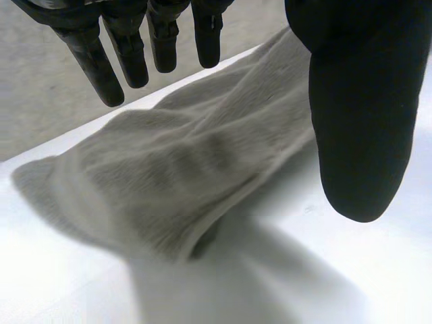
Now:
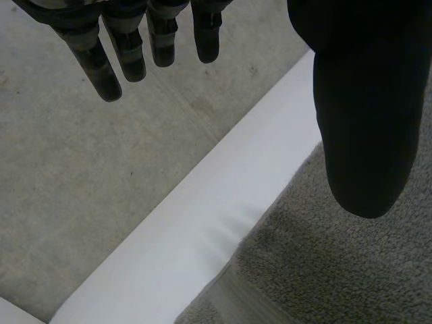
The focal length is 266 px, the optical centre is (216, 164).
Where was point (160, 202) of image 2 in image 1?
[76, 128]
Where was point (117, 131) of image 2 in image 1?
[48, 37]
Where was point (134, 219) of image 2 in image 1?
[42, 135]
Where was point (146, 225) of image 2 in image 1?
[51, 144]
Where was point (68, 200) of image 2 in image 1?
out of view
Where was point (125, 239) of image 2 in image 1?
[26, 151]
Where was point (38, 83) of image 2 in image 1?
out of view
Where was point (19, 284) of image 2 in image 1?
out of view
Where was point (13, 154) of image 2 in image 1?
out of view
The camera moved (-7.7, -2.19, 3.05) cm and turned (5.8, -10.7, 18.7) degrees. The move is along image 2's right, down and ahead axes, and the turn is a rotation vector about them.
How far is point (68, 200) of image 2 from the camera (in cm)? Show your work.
Same point in image 1: out of view, so can't triangulate
Estimated depth ≈ 57.9 cm
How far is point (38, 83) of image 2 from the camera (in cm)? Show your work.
Same point in image 1: out of view, so can't triangulate
Estimated depth ≈ 54.0 cm
